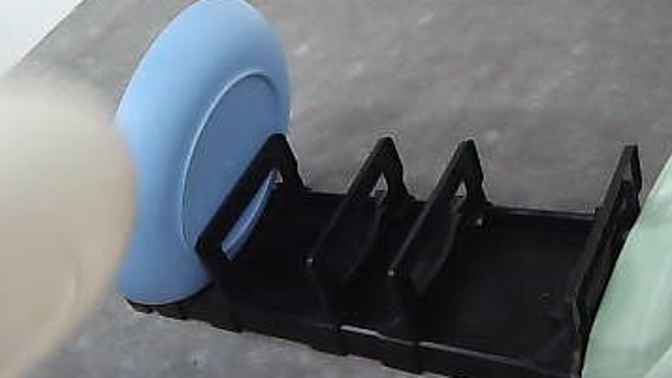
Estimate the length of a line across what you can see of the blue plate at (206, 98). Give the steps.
Physical size ~ 18.0 cm
Opposite edges: (118, 277), (257, 10)
Size in pixels = sqrt((257 - 118)**2 + (277 - 10)**2) = 301 px
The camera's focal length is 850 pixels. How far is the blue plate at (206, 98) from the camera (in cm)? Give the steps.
Distance = focal length * physical size / size in pixels = 850 * 18.0 / 301 = 50.8 cm
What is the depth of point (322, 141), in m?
0.666
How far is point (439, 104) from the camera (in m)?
0.637
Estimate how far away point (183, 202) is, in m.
0.479
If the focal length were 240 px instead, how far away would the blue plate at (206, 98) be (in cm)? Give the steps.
Distance = focal length * physical size / size in pixels = 240 * 18.0 / 301 = 14.4 cm
